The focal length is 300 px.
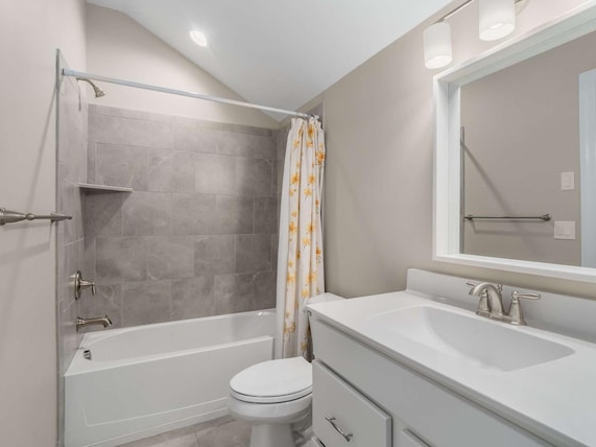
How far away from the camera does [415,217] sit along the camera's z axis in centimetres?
145

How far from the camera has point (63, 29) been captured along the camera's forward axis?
5.44 ft

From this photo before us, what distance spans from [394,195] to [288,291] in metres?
0.95

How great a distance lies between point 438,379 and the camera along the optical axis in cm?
65

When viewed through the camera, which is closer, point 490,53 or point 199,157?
point 490,53

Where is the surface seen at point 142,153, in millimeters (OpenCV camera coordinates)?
(-1231, -559, 2394)

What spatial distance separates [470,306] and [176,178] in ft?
7.44

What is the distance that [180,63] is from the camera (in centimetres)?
258

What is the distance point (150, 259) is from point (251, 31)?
1829 millimetres

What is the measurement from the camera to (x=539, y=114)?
1.05 metres

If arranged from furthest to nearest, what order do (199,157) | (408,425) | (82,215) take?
1. (199,157)
2. (82,215)
3. (408,425)

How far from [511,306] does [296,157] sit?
4.99 feet

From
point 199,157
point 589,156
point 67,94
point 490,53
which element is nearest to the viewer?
point 589,156

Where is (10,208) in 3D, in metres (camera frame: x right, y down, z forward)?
(-0.95, -0.05, 1.01)

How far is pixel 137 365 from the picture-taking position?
179cm

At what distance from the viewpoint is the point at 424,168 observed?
140 cm

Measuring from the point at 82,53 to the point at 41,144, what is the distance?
1.27m

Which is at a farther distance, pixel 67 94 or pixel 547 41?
pixel 67 94

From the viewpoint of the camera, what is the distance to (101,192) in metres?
2.27

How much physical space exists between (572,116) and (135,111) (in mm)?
2653

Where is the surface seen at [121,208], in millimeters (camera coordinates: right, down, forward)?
(-1359, -117, 2332)

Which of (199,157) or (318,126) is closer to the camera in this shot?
(318,126)

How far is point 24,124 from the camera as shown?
113cm
